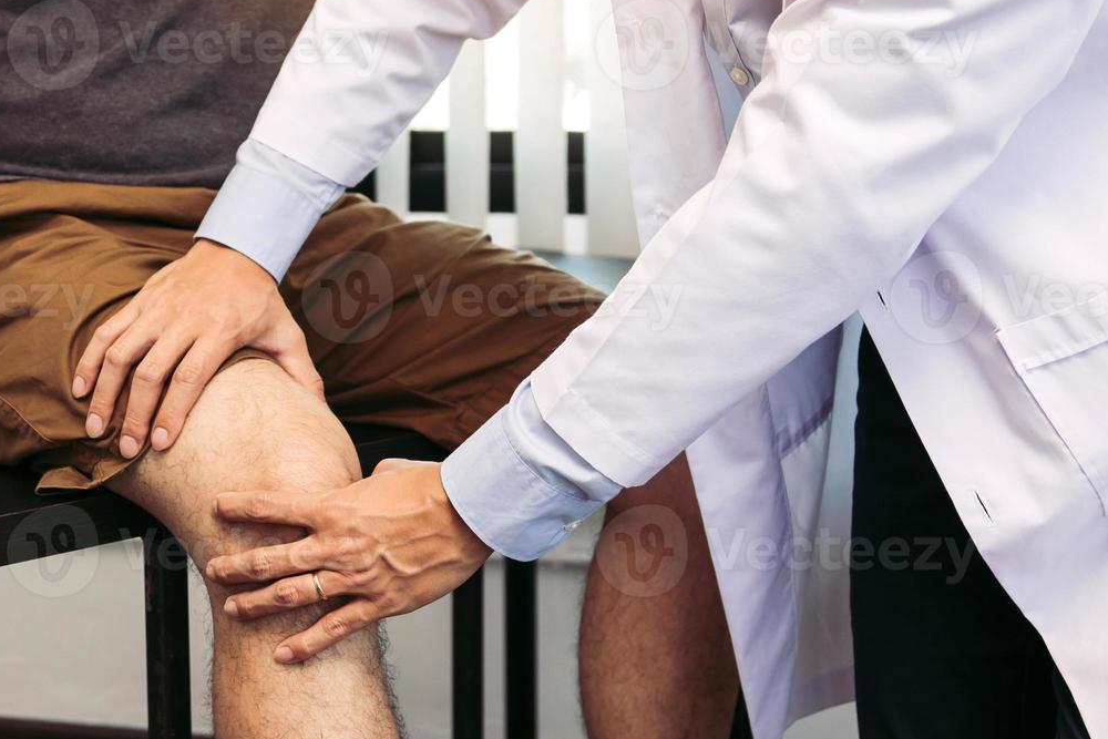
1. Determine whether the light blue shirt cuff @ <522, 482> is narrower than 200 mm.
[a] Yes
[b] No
a
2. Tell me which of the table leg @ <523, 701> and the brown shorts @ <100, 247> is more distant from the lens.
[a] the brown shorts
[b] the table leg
b
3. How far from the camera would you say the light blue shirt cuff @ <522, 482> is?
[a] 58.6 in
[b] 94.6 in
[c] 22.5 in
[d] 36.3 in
a
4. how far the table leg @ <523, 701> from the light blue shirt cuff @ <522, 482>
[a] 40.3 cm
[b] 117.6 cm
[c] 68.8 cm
b
